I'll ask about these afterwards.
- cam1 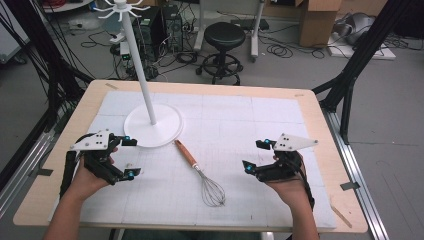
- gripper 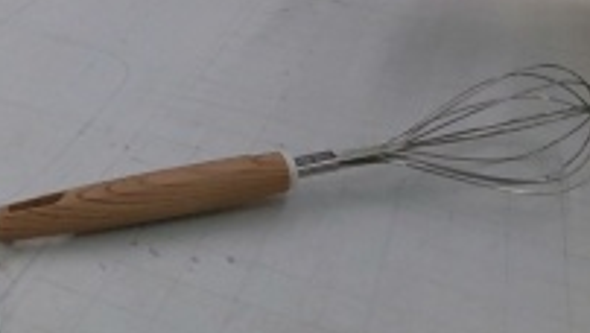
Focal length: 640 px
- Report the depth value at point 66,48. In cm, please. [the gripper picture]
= 37.6
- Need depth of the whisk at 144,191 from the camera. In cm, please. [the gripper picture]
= 24.9
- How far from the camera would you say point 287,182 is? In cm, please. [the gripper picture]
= 27.0
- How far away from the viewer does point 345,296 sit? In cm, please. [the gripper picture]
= 24.4
